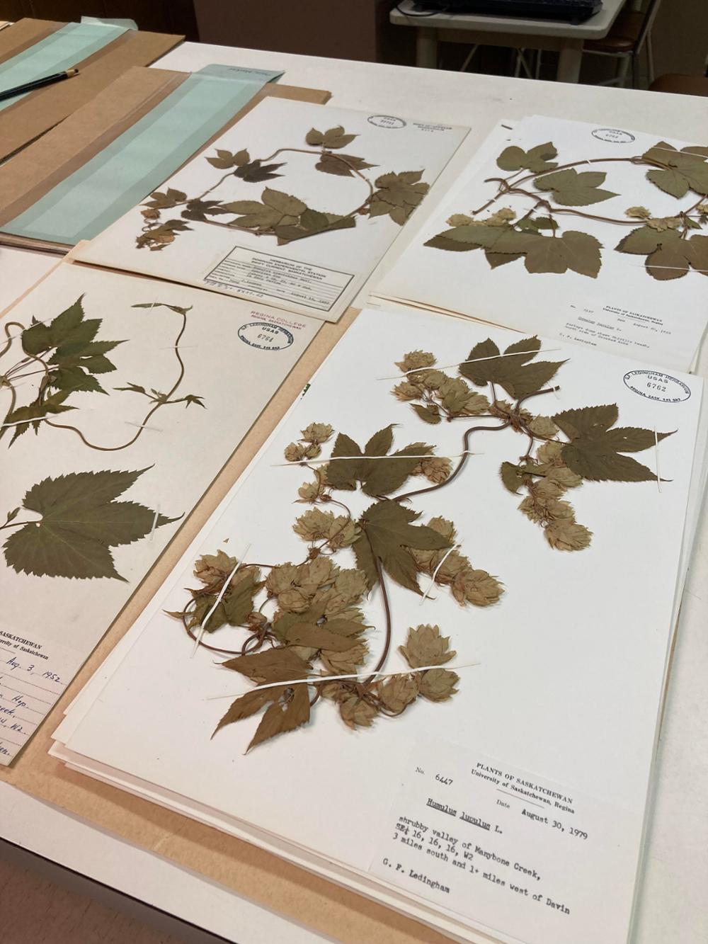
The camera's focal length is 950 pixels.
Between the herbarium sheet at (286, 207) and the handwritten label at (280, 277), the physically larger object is the herbarium sheet.
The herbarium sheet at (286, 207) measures 0.242 m across.
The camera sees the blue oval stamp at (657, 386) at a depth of 0.831 m.
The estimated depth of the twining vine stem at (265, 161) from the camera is 1.122 m.
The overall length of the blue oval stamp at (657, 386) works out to 0.060 m.
